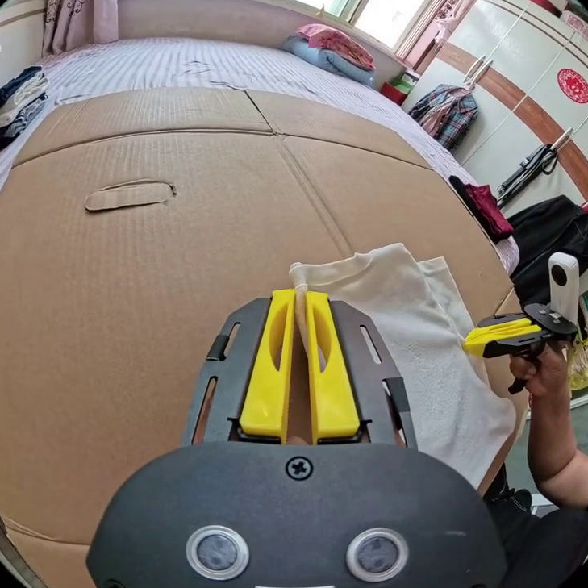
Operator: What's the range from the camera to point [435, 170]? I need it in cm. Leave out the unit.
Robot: 77.2
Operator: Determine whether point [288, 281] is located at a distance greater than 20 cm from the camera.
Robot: yes
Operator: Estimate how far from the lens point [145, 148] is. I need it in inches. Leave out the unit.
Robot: 10.8
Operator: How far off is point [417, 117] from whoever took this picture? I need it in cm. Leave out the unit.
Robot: 173.9
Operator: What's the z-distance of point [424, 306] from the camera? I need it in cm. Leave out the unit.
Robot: 28.4
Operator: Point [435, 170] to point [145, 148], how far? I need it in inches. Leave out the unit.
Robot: 39.8
